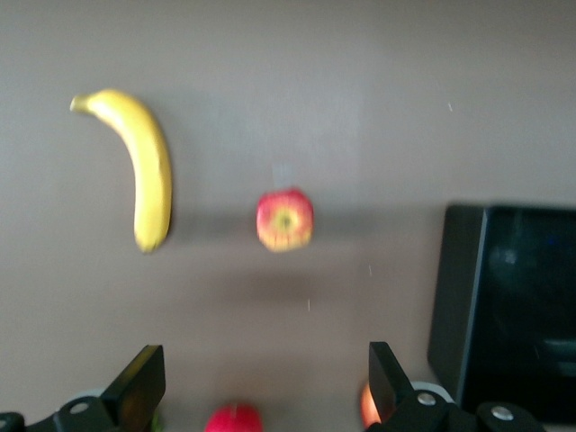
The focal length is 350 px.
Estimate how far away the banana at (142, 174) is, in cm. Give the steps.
True size ≈ 16.5 cm
Opposite edges: (101, 91), (168, 226)
Apparent size = sqrt((168 - 101)^2 + (226 - 91)^2) = 151 px
Distance = focal length * true size / apparent size = 350 * 16.5 / 151 = 38.2 cm
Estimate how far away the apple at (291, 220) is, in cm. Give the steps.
True size ≈ 5.9 cm
Opposite edges: (256, 220), (312, 220)
Apparent size = 312 - 256 = 56 px
Distance = focal length * true size / apparent size = 350 * 5.9 / 56 = 36.9 cm
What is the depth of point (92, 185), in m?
0.419
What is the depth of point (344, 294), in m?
0.445
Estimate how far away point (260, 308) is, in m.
0.445
